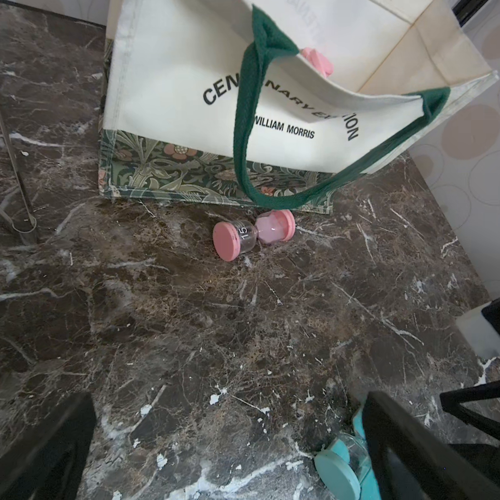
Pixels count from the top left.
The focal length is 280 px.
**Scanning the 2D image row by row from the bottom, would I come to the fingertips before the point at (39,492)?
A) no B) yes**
A

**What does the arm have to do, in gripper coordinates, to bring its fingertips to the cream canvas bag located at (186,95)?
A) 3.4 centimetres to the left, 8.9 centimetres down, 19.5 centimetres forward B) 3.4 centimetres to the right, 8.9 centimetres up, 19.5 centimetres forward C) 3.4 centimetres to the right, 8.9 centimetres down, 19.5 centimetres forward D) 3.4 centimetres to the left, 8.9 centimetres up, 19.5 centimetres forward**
D

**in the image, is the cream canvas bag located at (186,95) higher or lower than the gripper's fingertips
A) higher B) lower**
A

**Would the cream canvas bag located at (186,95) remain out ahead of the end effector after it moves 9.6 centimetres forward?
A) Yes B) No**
A

